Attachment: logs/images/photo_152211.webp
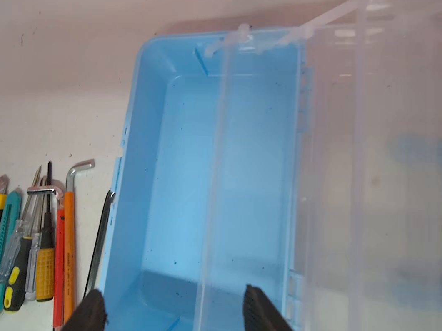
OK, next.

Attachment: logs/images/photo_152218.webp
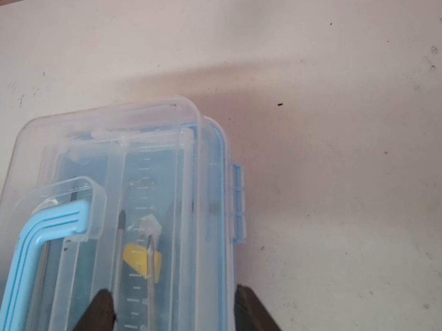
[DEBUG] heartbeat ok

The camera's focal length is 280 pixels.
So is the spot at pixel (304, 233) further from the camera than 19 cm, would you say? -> yep
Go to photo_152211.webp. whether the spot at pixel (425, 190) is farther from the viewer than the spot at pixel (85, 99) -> nope
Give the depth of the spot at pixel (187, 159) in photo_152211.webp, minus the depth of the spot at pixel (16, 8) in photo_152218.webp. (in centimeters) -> -13.4 cm
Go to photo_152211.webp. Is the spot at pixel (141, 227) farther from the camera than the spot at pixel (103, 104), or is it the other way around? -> the spot at pixel (103, 104)
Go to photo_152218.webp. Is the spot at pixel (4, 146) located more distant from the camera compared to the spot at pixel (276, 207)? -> yep
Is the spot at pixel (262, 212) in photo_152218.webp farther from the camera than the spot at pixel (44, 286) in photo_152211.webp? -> nope
